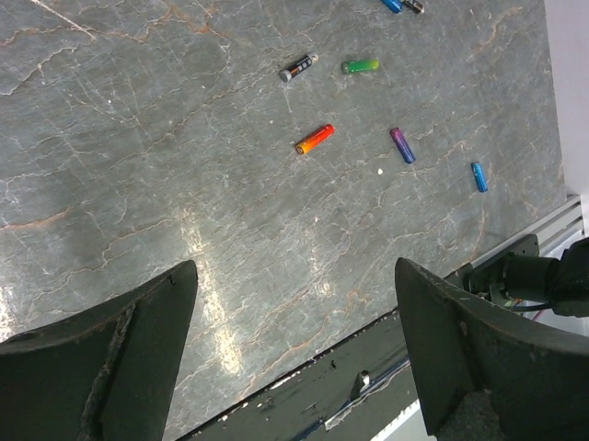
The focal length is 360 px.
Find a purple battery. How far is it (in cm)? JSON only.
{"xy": [398, 137], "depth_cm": 39.0}
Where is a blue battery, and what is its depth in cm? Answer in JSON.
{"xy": [477, 169], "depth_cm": 47.9}
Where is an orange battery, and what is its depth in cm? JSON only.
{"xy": [317, 137], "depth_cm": 32.7}
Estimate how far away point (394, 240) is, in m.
0.40
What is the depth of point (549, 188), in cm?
61.5
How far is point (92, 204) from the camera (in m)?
0.24
